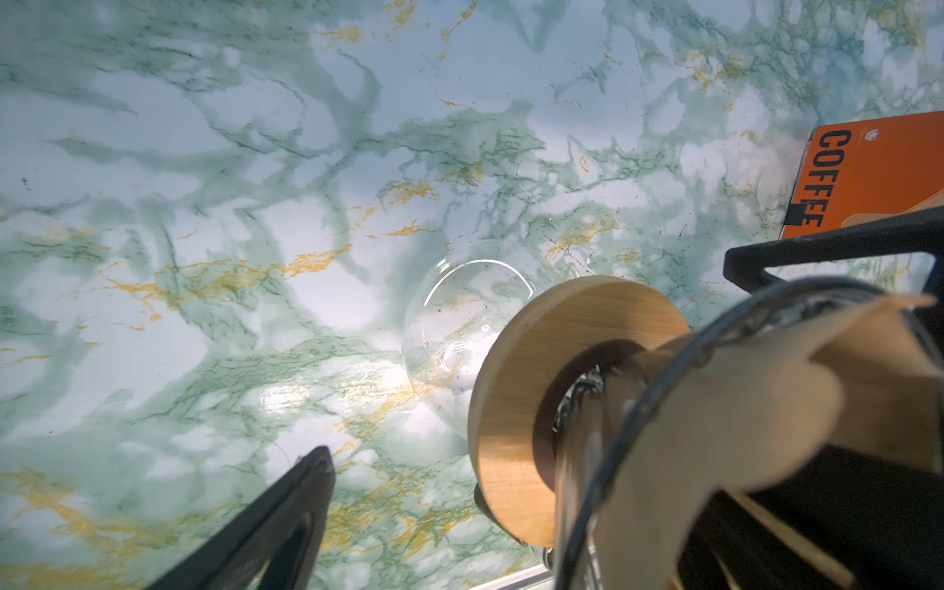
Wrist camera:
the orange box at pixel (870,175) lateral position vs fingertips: 33.9 centimeters to the right
